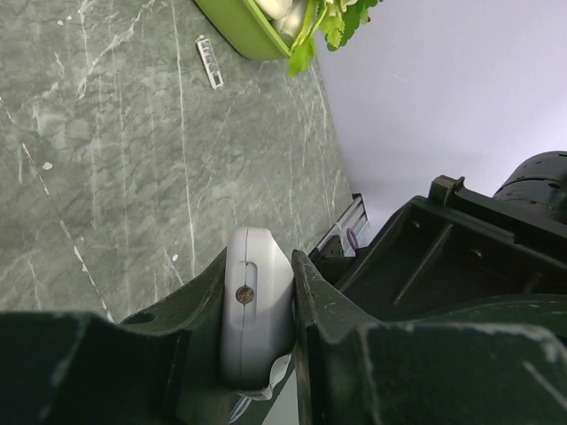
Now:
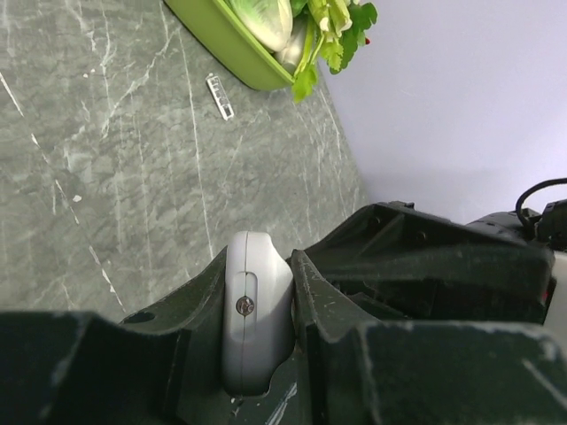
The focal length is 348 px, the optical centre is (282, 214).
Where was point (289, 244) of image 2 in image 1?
[270, 225]
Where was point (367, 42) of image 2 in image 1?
[368, 20]
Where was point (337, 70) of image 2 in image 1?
[335, 47]
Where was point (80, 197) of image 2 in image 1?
[50, 165]
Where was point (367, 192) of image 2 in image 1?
[348, 175]
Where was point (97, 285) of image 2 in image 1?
[68, 264]
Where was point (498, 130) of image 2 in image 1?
[483, 126]
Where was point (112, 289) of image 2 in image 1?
[84, 269]
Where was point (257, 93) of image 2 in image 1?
[248, 62]
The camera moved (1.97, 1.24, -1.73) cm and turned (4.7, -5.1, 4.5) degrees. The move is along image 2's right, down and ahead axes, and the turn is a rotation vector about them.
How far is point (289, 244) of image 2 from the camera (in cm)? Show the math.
Match in image 1: (270, 225)
Lens distortion: small
Corrected for the turn = (270, 225) rotated by (-4.7, 5.1, -4.5) degrees = (303, 253)
Disparity in x = 303 − 289 = 14 px
Pixels from centre = 303 − 282 = 21 px
Depth = (focal length × move right − pixels from centre × move ahead) ÷ disparity = (348 × 1.97 − 21 × (-1.73)) ÷ 14 = (685.56 − (-36.33)) ÷ 14 = 721.89 ÷ 14 = 51.6 cm
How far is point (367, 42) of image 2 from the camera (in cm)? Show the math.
Match in image 1: (368, 20)
Lens distortion: small
Corrected for the turn = (368, 20) rotated by (-4.7, 5.1, -4.5) degrees = (383, 45)
Disparity in x = 383 − 367 = 16 px
Pixels from centre = 383 − 282 = 101 px
Depth = (focal length × move right − pixels from centre × move ahead) ÷ disparity = (348 × 1.97 − 101 × (-1.73)) ÷ 16 = (685.56 − (-174.73)) ÷ 16 = 860.29 ÷ 16 = 53.8 cm
